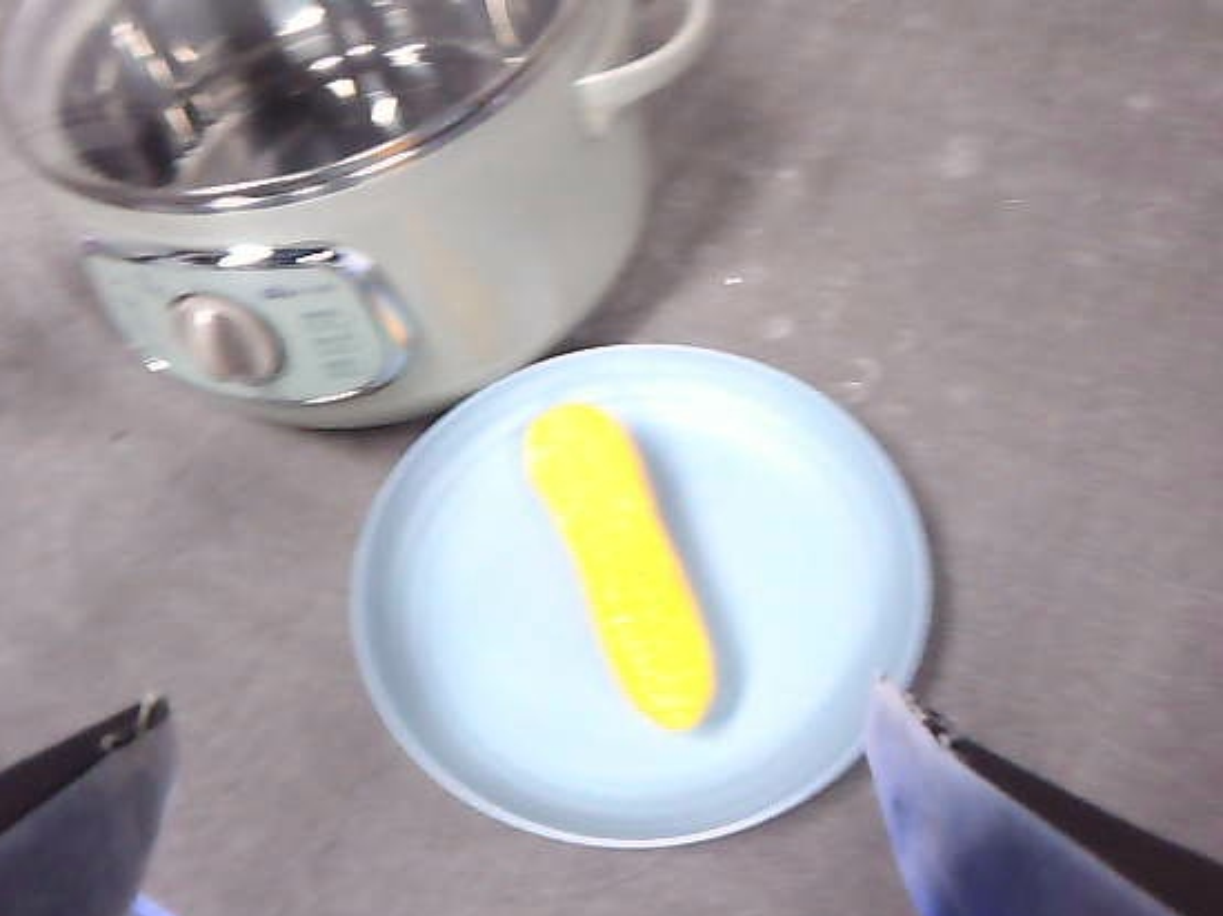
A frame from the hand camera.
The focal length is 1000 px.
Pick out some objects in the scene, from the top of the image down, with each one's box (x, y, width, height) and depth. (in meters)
light blue plate: [351, 345, 581, 502], 0.367 m
yellow toy vegetable: [525, 405, 191, 326], 0.359 m

